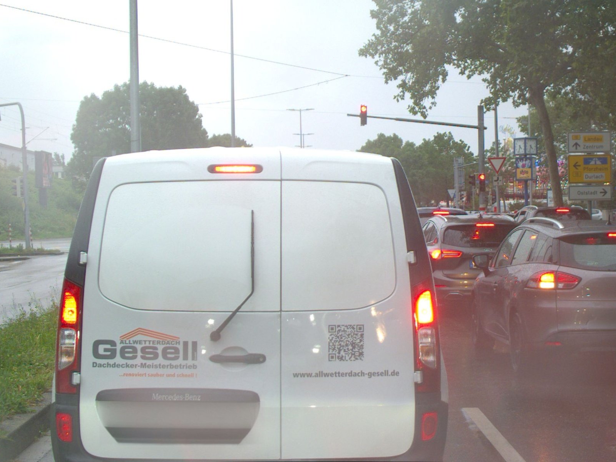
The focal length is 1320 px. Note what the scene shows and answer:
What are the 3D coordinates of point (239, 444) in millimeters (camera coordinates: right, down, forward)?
(-282, 872, 5425)

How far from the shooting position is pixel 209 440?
543 cm

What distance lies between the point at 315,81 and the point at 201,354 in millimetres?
1220

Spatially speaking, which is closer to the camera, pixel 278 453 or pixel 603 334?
pixel 278 453

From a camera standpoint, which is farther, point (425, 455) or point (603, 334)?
point (603, 334)

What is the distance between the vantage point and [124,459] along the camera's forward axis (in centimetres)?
549

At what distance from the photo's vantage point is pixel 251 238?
5.51 m

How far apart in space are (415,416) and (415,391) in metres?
0.10

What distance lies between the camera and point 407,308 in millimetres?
5509

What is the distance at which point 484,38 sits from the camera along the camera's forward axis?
1767 inches

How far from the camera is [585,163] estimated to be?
4342 cm

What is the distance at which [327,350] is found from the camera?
551cm

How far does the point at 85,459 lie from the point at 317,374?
102 centimetres

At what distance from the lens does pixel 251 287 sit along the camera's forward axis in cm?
549

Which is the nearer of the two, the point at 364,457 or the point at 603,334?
the point at 364,457

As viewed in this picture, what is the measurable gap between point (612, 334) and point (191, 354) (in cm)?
654

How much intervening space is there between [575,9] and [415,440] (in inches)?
1317

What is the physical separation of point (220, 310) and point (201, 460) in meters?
0.62

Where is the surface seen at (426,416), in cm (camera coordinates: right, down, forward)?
(49, 77, 552)

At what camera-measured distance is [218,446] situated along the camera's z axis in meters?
5.46

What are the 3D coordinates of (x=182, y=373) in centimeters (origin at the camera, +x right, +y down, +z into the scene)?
(-52, 59, 551)
